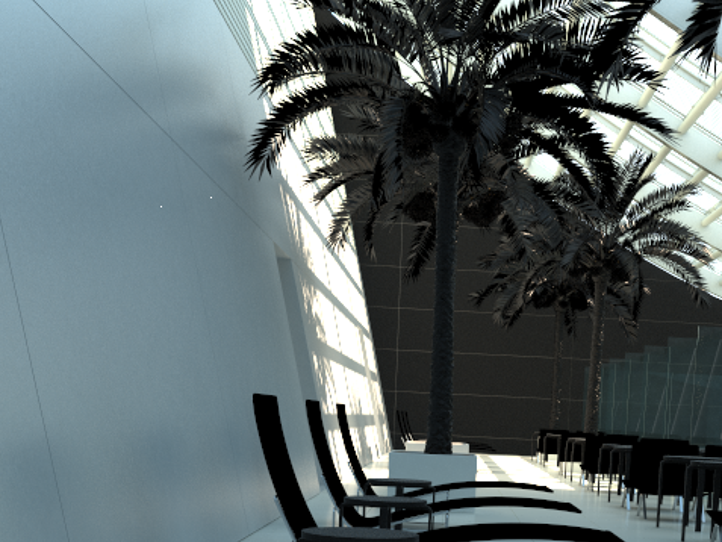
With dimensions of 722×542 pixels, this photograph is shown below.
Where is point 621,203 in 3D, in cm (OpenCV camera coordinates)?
(541, -139, 2806)

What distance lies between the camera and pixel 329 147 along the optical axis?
21.0 meters

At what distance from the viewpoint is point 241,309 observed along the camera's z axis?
13.4 m

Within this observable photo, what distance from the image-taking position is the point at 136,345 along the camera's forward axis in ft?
27.7

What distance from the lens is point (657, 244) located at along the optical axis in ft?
91.3

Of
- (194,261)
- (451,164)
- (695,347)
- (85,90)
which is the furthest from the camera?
(695,347)

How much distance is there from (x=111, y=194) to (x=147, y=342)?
3.05ft

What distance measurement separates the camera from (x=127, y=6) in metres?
10.7

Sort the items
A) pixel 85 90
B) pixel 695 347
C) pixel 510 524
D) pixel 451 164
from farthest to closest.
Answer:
pixel 695 347 → pixel 451 164 → pixel 85 90 → pixel 510 524

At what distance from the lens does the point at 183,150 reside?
39.1ft

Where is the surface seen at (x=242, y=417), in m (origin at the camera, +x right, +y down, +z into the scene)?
(-1.07, 1.31, 12.06)

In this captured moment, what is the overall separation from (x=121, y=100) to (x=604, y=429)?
2628cm

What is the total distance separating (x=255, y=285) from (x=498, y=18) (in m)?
4.10

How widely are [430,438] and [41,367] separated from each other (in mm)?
9375

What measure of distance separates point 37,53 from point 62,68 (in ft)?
1.67

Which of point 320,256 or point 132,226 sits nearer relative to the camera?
point 132,226

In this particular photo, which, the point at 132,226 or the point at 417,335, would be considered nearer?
the point at 132,226

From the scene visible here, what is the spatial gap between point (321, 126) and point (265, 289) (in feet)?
61.6

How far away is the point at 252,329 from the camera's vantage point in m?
13.9

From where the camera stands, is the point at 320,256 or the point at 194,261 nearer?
the point at 194,261

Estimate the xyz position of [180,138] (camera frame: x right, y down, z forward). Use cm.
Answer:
(-151, -107, 1191)

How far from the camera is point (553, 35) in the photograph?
45.9 feet

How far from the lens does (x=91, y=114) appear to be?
341 inches
